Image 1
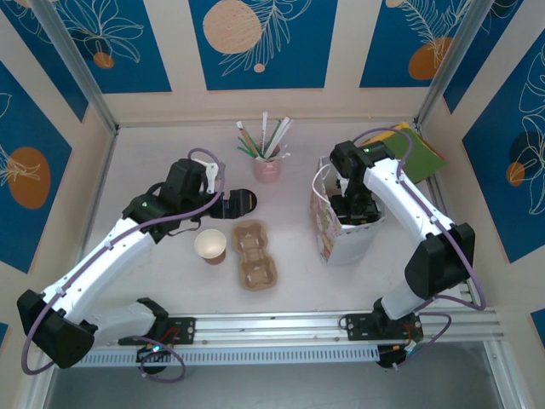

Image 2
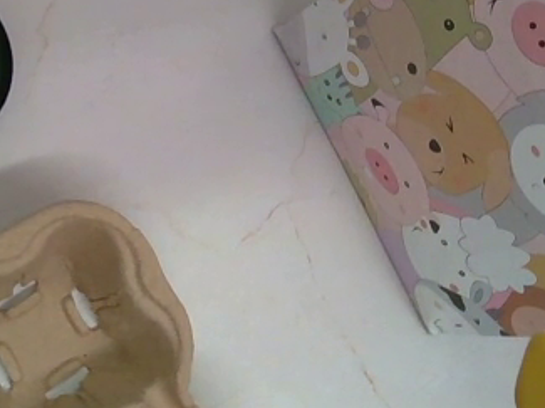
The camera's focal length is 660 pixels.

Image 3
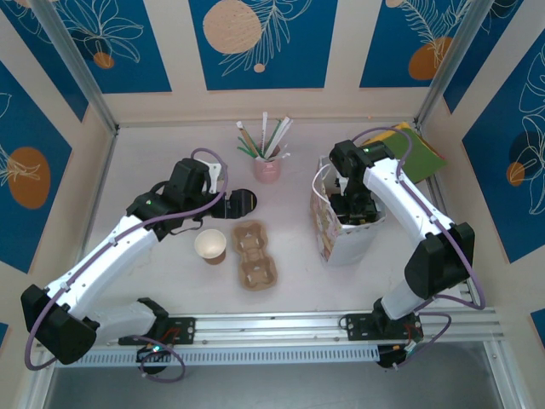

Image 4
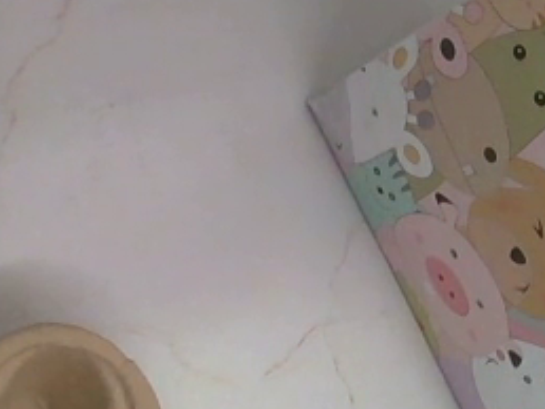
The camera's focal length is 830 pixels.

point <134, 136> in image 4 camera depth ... 35 cm
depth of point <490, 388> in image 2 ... 45 cm
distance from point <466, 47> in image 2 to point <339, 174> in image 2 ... 13 cm
